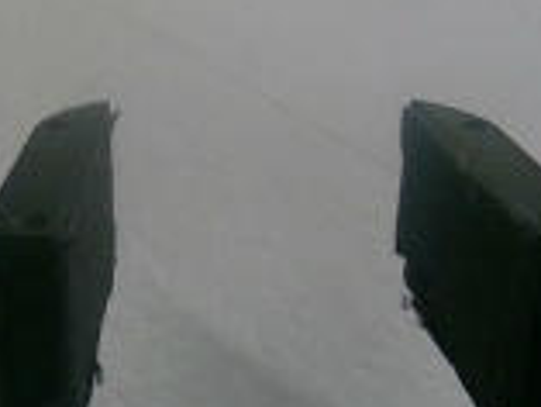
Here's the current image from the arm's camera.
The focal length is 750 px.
please estimate depth for the point at x=80, y=12
1) 25.9 in
2) 17.1 in
3) 11.3 in
4) 7.5 in
4) 7.5 in
How much is the distance from the point at x=80, y=12 to the point at x=470, y=212?
1) 5.4 in
2) 9.4 in
3) 16.2 in
1) 5.4 in
Where along the depth axis is the point at x=304, y=77, counting from the camera?
1) 4.0 in
2) 2.1 in
3) 7.3 in
3) 7.3 in
Given 3 in, is the point at x=273, y=215 nearer the camera than that?
1) No
2) Yes
1) No
Let me know the depth of the point at x=77, y=367.
1) 1.4 in
2) 3.1 in
2) 3.1 in
